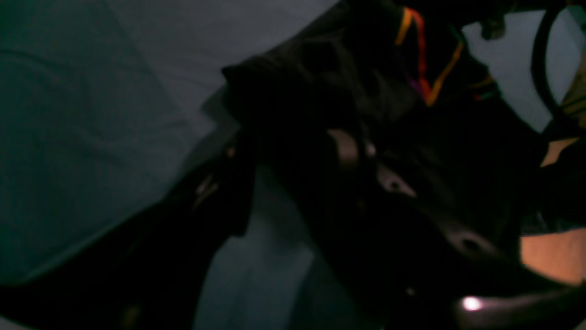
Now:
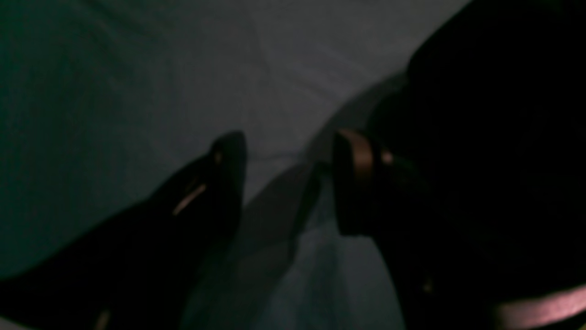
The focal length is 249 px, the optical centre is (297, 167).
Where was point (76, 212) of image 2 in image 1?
[22, 183]
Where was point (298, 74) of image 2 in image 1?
[171, 74]
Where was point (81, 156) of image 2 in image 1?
[24, 147]
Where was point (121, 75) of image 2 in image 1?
[49, 95]
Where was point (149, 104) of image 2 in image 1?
[69, 108]
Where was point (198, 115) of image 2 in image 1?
[104, 110]
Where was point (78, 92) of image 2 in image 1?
[21, 109]
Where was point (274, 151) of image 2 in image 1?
[162, 123]
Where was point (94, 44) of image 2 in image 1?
[30, 80]
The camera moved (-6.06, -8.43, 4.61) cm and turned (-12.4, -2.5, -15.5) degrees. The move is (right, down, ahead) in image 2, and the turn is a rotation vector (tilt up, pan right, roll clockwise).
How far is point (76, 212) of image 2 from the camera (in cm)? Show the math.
Match in image 1: (22, 183)
Lens distortion: too large to triangulate
Depth: about 10.1 cm
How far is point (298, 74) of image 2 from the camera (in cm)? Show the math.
Match in image 1: (171, 74)
Lens distortion: small
Without the rotation = (171, 74) rotated by (12.4, 2.5, 15.5) degrees = (209, -25)
Shift in y = -25 - 74 = -99 px
Pixels from centre = -25 - 167 = -192 px
Depth = (focal length * move down - pixels from centre * move ahead) / shift = (249 * (-8.43) - (-192) * 4.61) / (-99) = (-2099.07 - (-885.12)) / (-99) = -1213.95 / (-99) = 12.3 cm
